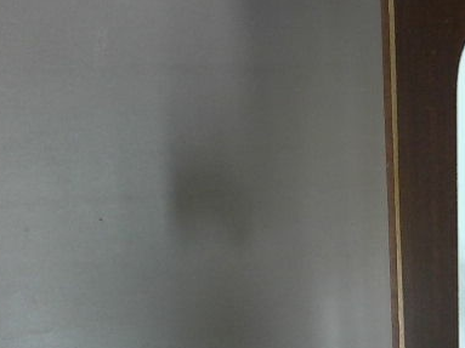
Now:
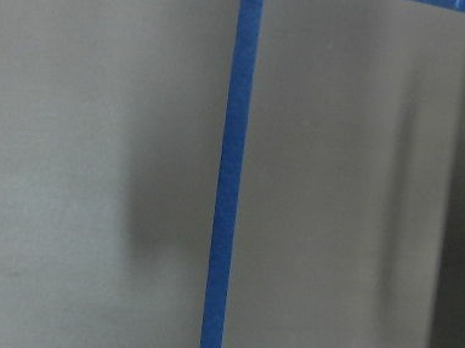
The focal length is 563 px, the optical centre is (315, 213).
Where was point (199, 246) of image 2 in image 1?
out of view
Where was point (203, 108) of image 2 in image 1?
out of view
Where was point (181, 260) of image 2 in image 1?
out of view
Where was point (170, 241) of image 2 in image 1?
out of view
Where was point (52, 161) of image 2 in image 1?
out of view
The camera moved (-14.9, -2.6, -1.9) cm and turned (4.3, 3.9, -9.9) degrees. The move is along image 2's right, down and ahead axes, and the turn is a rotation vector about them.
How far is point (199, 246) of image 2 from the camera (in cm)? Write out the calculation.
In image 1: out of view, so can't triangulate
Estimated depth ≈ 25.7 cm
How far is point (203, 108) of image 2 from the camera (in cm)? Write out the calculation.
In image 1: out of view, so can't triangulate
Estimated depth ≈ 25.0 cm
